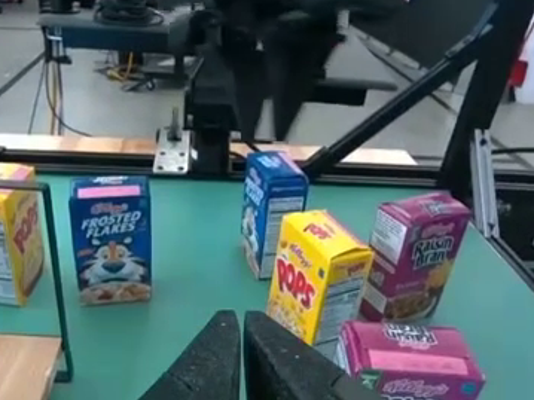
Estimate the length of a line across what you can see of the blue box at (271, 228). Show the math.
Real size ≈ 13.6 cm
Opposite edges: (267, 279), (279, 152)
Size in the image = √((279 − 267)² + (279 − 152)²) = 128 px
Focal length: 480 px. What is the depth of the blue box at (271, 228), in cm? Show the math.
Depth = focal length × real size ÷ size in the image = 480 × 13.6 ÷ 128 = 51.0 cm
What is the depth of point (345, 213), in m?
0.652
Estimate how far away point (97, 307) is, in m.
0.480
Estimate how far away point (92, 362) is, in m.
0.420
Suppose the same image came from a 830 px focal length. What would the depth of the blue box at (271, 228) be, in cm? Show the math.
Depth = focal length × real size ÷ size in the image = 830 × 13.6 ÷ 128 = 88.2 cm
